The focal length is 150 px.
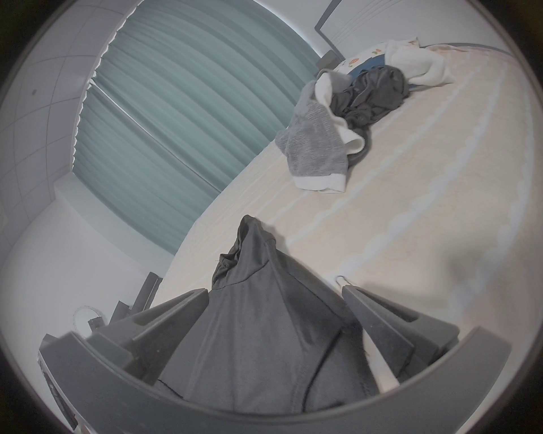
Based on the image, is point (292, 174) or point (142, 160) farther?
point (142, 160)

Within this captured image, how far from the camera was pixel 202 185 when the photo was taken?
1.593 meters

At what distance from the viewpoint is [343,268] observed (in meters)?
0.124

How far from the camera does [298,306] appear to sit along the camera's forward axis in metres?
0.113

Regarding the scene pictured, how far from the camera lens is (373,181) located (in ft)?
0.505

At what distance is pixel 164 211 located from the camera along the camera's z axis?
5.826 feet

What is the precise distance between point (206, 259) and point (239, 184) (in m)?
0.453

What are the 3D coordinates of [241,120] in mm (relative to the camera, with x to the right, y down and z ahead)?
(-278, -912, 1219)

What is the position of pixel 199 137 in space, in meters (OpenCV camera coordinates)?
(-0.722, -0.804, 1.280)

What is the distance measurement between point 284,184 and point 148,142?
182.5 cm

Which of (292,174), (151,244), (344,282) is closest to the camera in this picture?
(344,282)

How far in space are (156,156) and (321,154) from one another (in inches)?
74.36

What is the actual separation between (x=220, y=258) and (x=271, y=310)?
0.149m

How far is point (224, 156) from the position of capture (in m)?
1.419

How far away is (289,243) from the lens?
20.0cm

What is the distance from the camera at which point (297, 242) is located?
7.45 inches

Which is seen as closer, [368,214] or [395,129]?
[368,214]

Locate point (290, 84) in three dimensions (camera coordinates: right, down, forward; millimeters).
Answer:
(177, -1202, 1050)

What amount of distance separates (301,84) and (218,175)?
49.19 inches

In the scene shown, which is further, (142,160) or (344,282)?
(142,160)

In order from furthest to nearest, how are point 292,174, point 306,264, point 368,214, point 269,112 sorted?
1. point 269,112
2. point 292,174
3. point 306,264
4. point 368,214

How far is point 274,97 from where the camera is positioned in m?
1.115

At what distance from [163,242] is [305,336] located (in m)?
2.766
